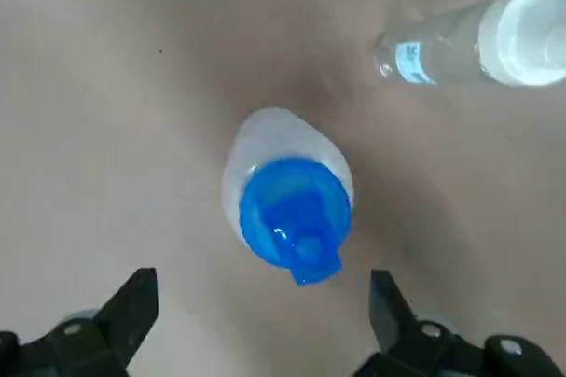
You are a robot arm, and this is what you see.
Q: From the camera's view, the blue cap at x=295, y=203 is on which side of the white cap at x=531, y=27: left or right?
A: Left
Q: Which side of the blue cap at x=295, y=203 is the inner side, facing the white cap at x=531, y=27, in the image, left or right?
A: Right
